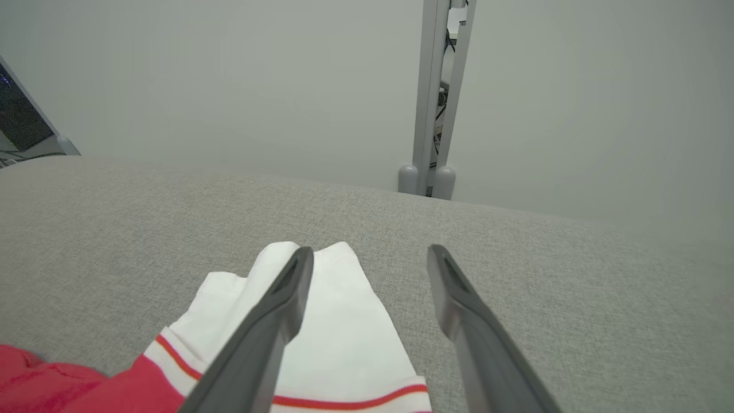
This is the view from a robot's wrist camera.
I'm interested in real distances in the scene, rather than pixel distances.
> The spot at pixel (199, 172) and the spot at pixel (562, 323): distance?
39 centimeters
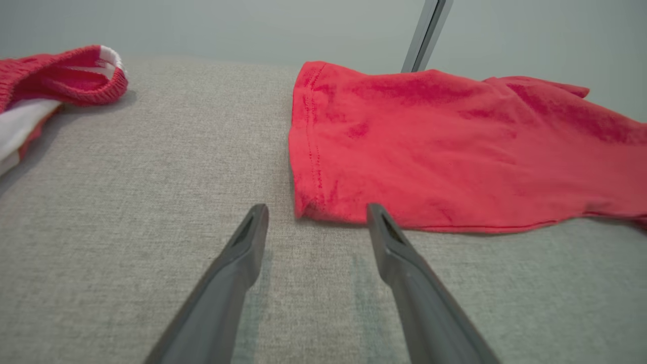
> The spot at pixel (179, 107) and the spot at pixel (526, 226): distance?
27 centimeters
